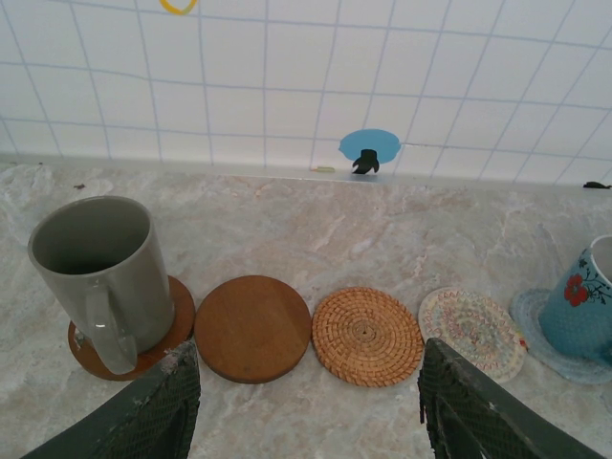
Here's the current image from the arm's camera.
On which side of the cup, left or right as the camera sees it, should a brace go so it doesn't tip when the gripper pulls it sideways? Left.
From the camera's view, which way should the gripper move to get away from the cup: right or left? Left.
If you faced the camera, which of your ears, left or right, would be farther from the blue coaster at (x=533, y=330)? Right.
